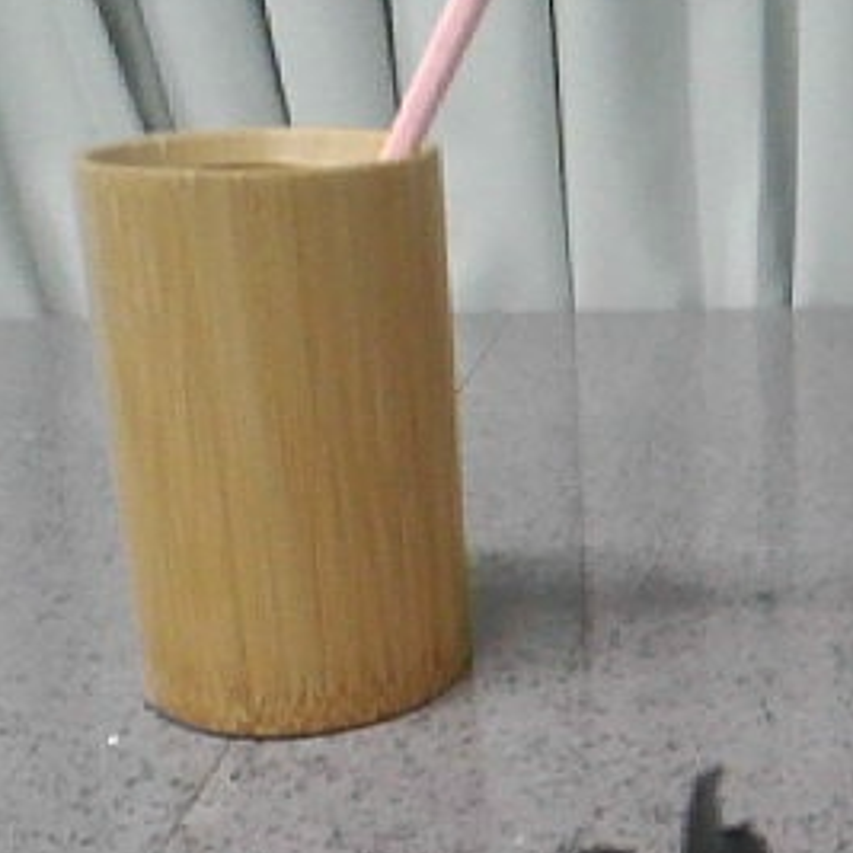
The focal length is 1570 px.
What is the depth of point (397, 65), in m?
0.752
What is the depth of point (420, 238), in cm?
34.9
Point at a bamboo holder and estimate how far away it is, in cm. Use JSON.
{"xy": [266, 266], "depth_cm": 32.7}
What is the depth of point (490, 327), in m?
0.755
